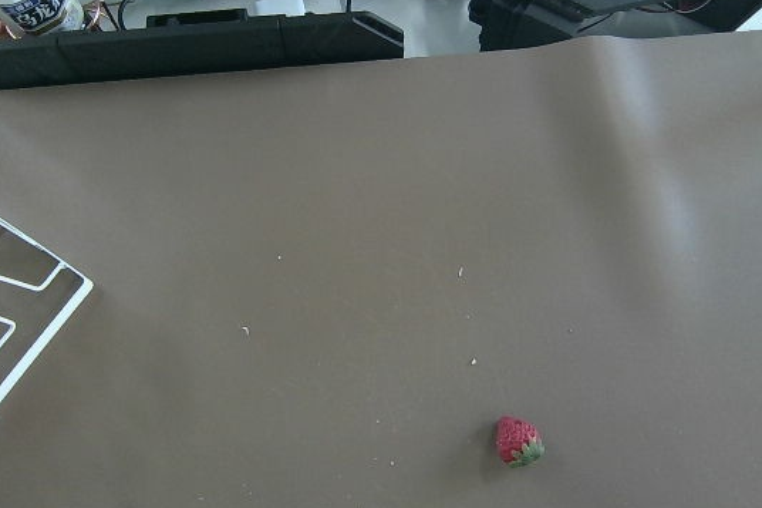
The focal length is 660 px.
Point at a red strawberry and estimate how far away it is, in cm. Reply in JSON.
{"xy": [521, 446], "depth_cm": 46.2}
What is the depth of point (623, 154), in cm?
56.9
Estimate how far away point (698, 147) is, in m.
0.573
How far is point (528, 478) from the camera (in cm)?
48.3
